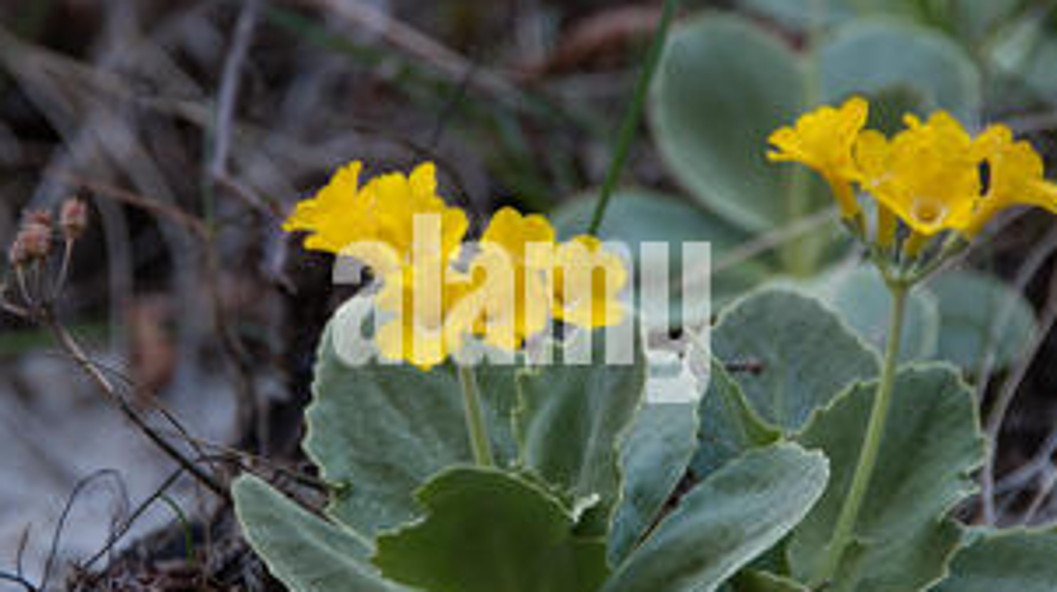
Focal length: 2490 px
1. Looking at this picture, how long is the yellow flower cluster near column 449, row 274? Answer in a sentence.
It's 6.0 cm long.
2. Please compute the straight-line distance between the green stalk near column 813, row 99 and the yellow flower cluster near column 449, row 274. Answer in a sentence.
The distance is about 27.1 cm.
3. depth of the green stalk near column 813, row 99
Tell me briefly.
Somewhere near 67.7 cm.
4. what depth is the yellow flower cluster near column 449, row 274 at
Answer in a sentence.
The yellow flower cluster near column 449, row 274 sits about 42.9 cm away.
